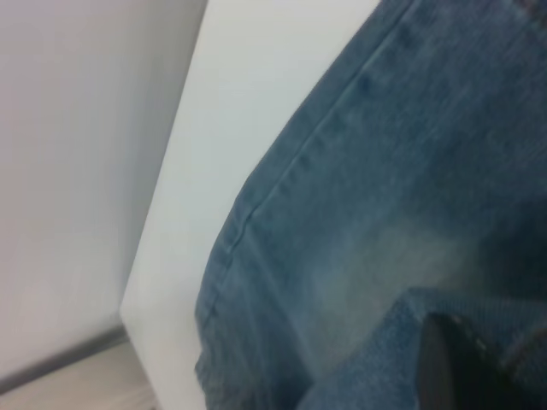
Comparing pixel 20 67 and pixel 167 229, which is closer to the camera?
pixel 20 67

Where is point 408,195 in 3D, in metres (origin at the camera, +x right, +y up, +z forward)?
(0.055, 0.006, 0.204)

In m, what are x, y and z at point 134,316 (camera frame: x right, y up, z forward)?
(-0.208, -0.166, 0.809)

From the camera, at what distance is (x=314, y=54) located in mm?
229

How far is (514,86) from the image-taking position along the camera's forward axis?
0.518ft

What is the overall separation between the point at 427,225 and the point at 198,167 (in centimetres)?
22.2

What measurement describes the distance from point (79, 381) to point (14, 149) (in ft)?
2.043

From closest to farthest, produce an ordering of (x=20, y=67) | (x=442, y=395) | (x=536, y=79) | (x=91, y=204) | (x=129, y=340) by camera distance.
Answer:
(x=442, y=395) < (x=536, y=79) < (x=20, y=67) < (x=91, y=204) < (x=129, y=340)

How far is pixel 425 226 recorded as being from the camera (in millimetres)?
204

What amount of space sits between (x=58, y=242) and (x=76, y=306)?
0.728 feet

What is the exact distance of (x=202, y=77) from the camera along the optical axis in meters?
0.329

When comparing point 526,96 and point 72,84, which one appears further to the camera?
point 72,84

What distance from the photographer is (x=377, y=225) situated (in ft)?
0.743

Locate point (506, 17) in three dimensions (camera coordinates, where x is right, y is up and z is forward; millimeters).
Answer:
(69, 56, 152)

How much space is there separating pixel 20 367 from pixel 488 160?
2.807 ft

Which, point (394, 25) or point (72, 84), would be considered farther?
point (72, 84)

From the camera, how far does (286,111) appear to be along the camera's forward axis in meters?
0.261

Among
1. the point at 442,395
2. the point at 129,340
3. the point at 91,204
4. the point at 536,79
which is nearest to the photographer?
the point at 442,395

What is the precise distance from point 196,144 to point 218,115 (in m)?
0.052

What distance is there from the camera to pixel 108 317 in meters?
0.857

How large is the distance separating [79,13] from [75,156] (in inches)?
5.68

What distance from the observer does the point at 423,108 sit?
0.610ft

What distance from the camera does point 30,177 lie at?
1.353ft
